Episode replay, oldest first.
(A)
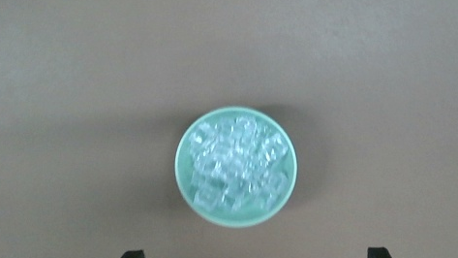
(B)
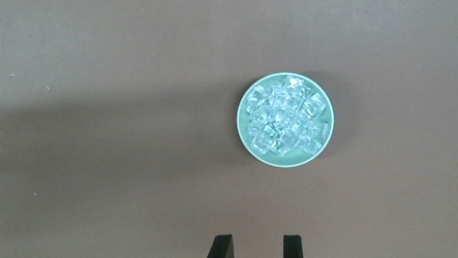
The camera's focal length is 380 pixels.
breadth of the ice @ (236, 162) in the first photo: 3.9 inches
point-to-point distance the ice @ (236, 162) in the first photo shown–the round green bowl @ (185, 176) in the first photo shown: 2.3 inches
